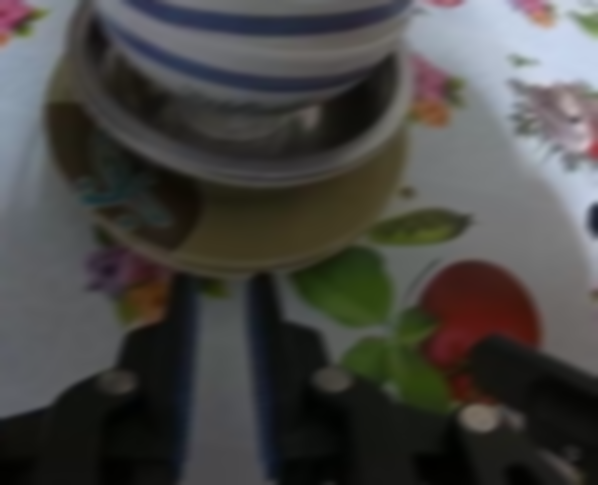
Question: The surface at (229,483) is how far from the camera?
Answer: Approximately 15.5 centimetres

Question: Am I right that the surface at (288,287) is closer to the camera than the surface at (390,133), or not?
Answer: No

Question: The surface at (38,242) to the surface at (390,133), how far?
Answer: Approximately 14.1 centimetres

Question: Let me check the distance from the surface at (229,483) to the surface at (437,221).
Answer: Approximately 14.3 centimetres

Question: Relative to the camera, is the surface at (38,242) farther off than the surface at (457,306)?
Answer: No

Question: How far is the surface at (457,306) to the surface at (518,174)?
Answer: Approximately 9.0 centimetres

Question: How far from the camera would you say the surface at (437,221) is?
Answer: Approximately 21.8 centimetres

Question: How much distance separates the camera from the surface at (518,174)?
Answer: Approximately 24.3 centimetres

